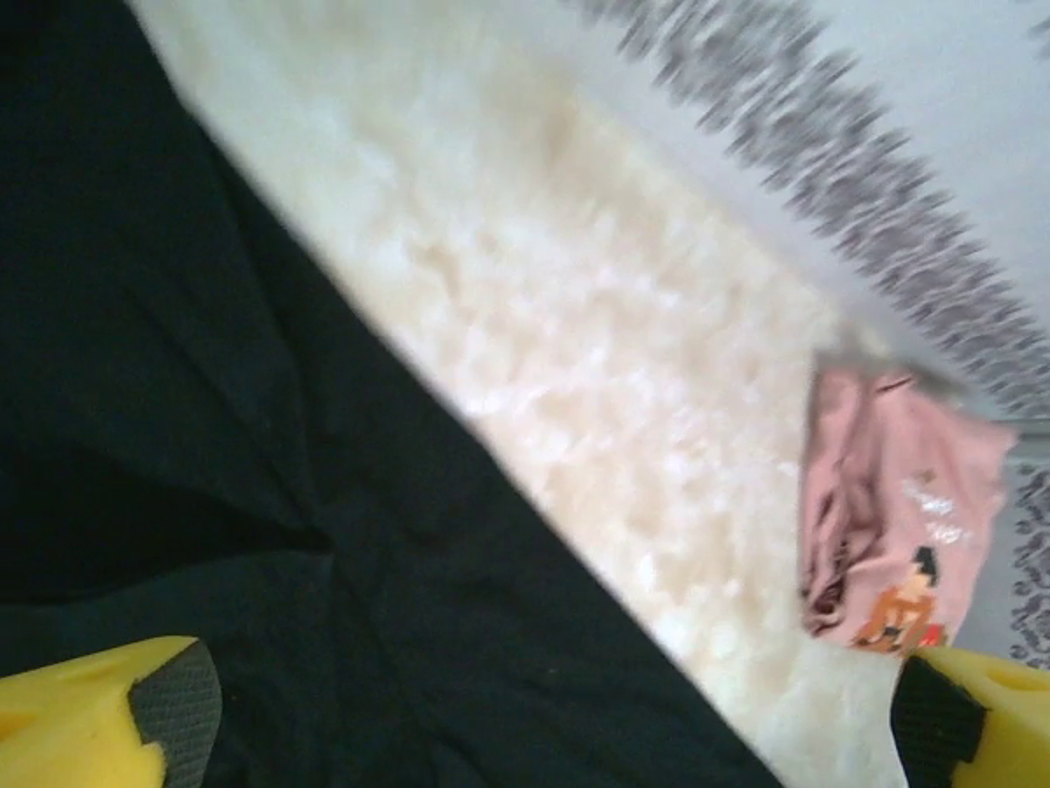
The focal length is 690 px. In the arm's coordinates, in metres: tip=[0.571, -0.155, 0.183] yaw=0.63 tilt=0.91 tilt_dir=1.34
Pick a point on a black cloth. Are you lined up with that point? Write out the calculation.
Black cloth: pixel (231, 473)
Spot straight below the gripper: (192, 571)
Gap right in the picture ≈ 0.009 m
Gap up in the picture ≈ 0.029 m
Picture right, in the arm's axes = (cos(yaw), sin(yaw)) = (cos(0.63), sin(0.63)) = (0.808, 0.589)
Picture up, in the arm's axes = (-sin(yaw), cos(yaw)) = (-0.589, 0.808)
Move = gap right · picture right + gap up · picture up = 0.009 · (0.808, 0.589) + 0.029 · (-0.589, 0.808) = (-0.010, 0.029) m
Goal = tip + move = (0.571, -0.155) + (-0.010, 0.029) = (0.561, -0.126) m
Length of the move = √((-0.010)² + 0.029²) = 0.031 m
Lined up (within 0.02 m)? 0.031 ≥ 0.02, so no
